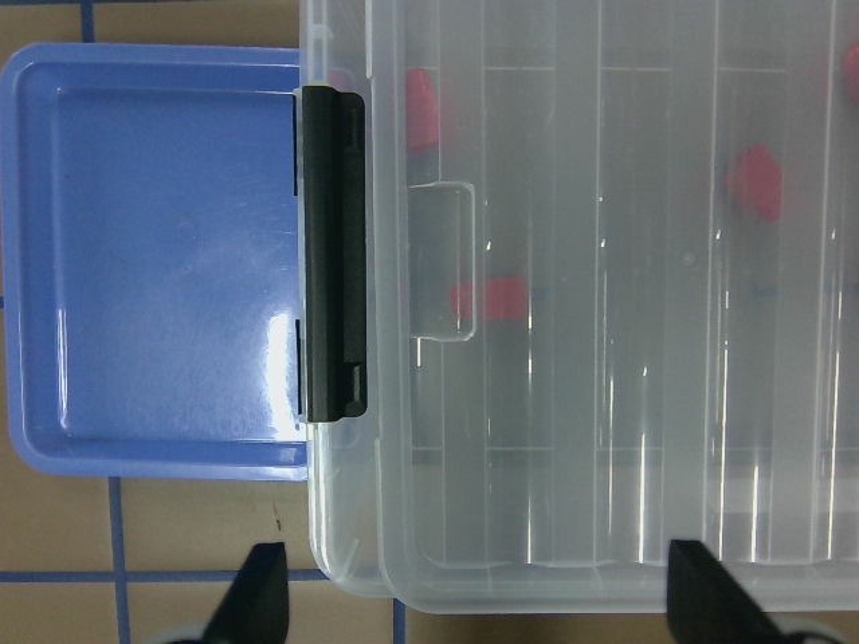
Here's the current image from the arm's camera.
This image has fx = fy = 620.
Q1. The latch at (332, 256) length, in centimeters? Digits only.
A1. 17.7

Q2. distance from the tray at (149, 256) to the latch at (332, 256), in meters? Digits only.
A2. 0.246

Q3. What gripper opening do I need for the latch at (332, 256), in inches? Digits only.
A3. 1.3

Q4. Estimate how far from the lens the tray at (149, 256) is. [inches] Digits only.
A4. 19.8

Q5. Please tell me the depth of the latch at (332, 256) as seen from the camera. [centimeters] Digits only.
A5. 33.3

